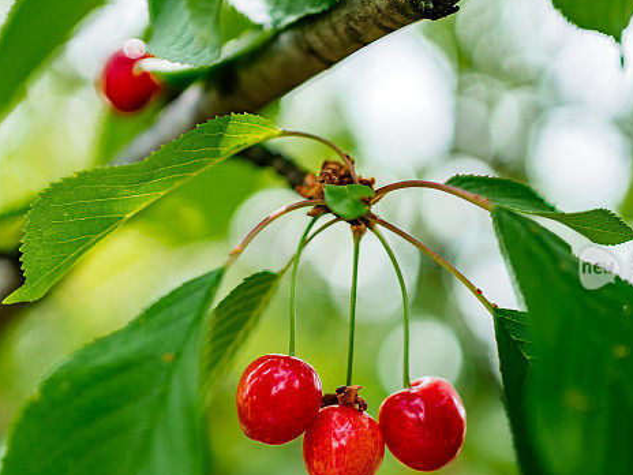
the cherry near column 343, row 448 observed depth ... 205 millimeters
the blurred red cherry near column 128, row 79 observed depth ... 303 millimeters
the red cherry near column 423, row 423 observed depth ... 211 millimeters
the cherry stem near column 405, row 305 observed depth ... 233 millimeters
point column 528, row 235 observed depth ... 168 millimeters
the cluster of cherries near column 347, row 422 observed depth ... 207 millimeters
